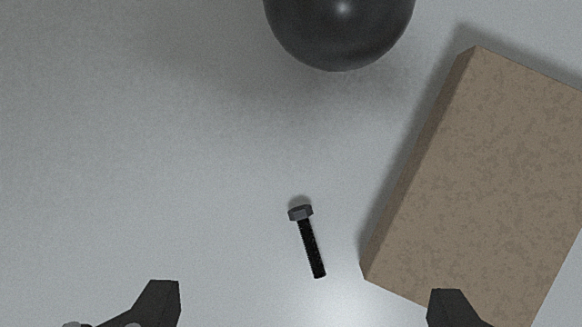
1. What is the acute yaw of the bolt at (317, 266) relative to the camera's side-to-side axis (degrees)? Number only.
73
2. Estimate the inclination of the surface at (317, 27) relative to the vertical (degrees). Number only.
51
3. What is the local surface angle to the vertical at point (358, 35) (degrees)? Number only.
42
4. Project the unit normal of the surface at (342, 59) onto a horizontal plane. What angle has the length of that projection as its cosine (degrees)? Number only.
24
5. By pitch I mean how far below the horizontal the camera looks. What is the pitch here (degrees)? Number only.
85
